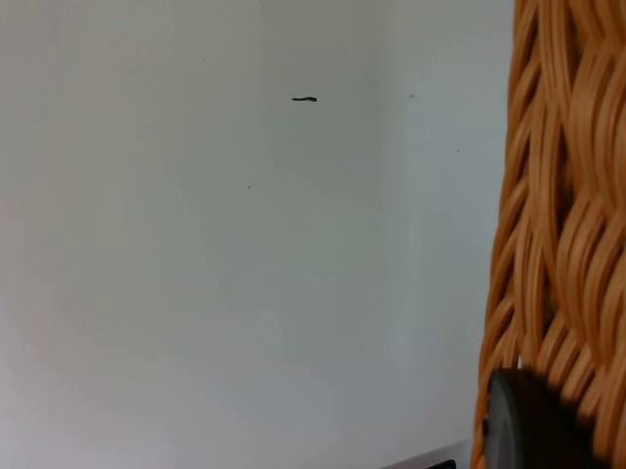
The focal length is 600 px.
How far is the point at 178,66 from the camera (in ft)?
1.011

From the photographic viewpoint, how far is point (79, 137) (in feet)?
0.971

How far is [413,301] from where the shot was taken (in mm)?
388

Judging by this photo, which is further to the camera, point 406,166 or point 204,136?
point 406,166

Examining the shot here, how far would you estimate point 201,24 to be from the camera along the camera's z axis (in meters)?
0.309

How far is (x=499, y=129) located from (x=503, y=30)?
0.061 meters

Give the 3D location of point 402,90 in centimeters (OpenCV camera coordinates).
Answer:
(5.1, -9.3, 35.9)

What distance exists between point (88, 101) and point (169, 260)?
89mm

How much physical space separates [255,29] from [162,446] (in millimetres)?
235

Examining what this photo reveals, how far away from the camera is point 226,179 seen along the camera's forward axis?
327 millimetres

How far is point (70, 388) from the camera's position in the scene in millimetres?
315

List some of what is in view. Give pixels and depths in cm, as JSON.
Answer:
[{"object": "white table", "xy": [245, 243], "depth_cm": 33.8}]

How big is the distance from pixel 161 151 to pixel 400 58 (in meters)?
0.150

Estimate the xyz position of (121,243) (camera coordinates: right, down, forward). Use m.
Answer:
(-0.101, -0.001, 0.312)

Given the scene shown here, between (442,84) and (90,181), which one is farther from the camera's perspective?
(442,84)

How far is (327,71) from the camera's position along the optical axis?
33.9cm

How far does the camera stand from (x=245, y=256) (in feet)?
1.113
